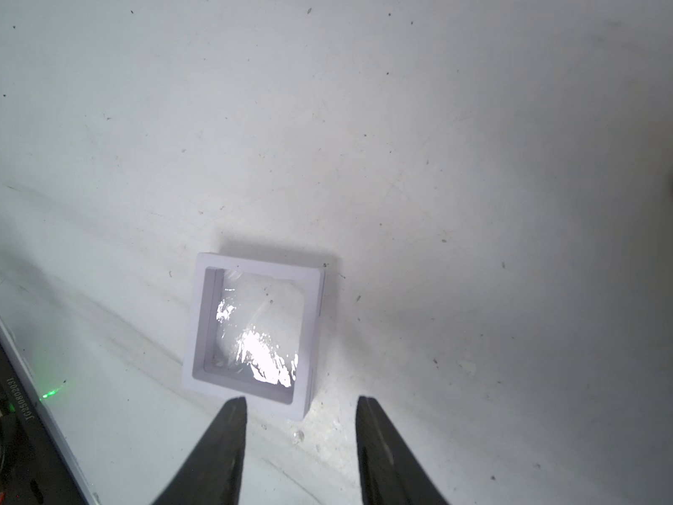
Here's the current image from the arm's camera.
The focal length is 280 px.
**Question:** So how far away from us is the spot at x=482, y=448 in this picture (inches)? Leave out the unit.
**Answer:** 5.5

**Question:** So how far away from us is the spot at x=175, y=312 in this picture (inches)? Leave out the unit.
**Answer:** 6.3

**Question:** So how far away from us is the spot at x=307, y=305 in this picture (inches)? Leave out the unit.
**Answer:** 5.5

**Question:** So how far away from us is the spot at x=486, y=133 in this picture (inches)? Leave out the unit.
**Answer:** 5.8

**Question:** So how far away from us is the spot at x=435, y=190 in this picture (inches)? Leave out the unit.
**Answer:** 5.8

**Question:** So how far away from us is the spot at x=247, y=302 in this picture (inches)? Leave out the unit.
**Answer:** 6.1

